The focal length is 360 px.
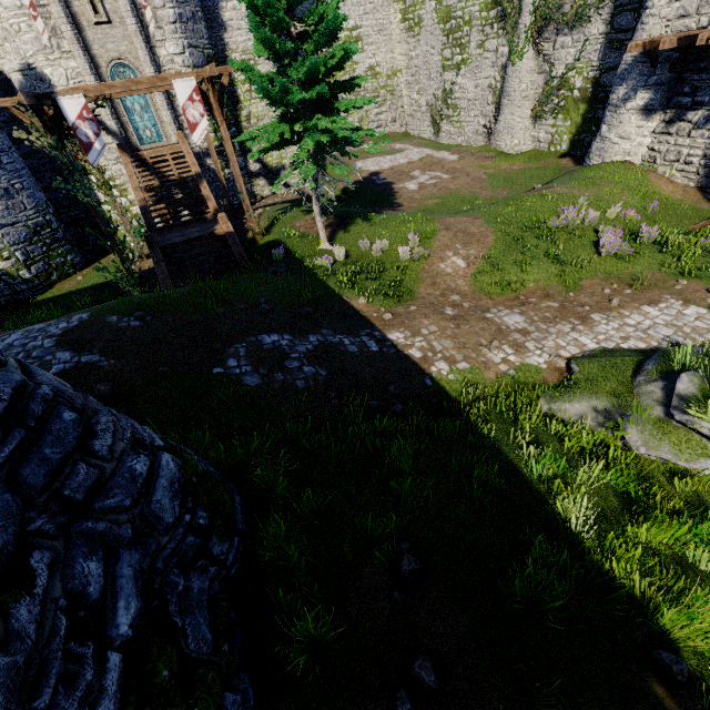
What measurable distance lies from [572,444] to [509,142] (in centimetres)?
2719

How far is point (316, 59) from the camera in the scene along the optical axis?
1141 cm

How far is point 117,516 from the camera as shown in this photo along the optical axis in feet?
11.4

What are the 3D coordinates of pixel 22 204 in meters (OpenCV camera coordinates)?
(-16.96, -7.67, 18.12)

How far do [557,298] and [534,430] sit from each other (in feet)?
21.2

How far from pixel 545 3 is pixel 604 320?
929 inches

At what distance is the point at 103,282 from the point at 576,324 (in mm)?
22188

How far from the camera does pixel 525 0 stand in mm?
22703

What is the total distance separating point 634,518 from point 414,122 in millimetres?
41414

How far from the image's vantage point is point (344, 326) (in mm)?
11047

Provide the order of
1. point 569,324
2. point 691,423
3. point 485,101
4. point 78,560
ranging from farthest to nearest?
point 485,101 → point 569,324 → point 691,423 → point 78,560

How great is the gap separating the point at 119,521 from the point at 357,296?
1005 centimetres

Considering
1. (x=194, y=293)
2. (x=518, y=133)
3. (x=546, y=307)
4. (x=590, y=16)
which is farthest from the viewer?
(x=518, y=133)

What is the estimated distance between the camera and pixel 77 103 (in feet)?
39.3

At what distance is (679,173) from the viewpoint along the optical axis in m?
17.0

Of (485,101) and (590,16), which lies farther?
(485,101)

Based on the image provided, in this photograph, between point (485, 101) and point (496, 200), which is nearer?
point (496, 200)

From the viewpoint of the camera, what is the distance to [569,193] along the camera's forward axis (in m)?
16.7

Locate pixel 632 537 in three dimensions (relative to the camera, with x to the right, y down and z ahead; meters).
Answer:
(4.15, 2.73, 5.30)

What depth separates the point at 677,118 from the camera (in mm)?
16703

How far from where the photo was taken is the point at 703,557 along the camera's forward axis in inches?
210

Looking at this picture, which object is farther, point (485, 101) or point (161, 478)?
point (485, 101)

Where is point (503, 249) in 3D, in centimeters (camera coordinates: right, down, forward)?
(594, -425, 1423)
